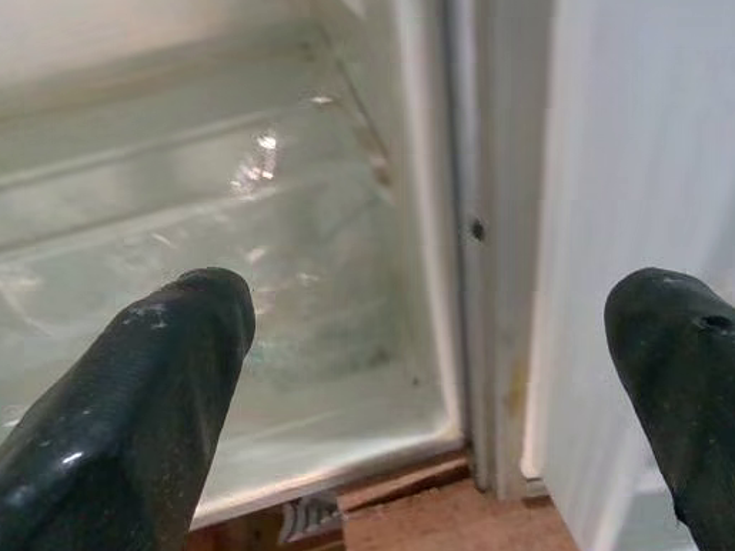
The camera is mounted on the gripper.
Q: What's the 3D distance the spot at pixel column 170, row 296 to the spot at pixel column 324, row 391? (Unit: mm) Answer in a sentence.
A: The distance separating the spot at pixel column 170, row 296 and the spot at pixel column 324, row 391 is roughly 456 millimetres.
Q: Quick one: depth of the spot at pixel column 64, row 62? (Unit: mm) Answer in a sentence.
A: Seen from the camera, the spot at pixel column 64, row 62 lies at a depth of 553 millimetres.
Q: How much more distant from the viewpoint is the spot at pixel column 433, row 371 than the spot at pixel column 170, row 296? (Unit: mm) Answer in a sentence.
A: The difference in camera distance, the spot at pixel column 433, row 371 minus the spot at pixel column 170, row 296, is 411 millimetres.
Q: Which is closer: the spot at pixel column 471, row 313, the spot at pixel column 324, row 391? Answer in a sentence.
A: Measured from the camera, the closer of the spot at pixel column 471, row 313 and the spot at pixel column 324, row 391 is the spot at pixel column 471, row 313.
